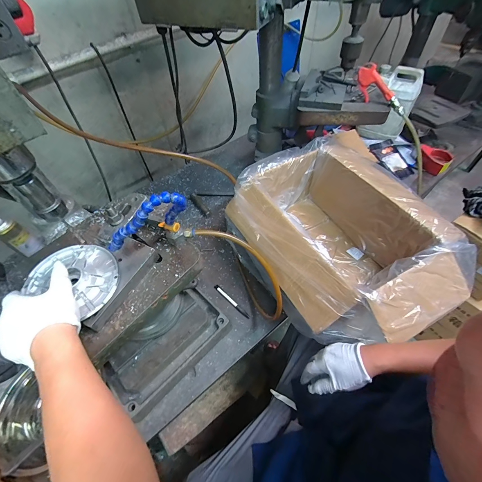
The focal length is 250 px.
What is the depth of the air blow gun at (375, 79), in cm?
72.8
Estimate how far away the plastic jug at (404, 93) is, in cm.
103.1
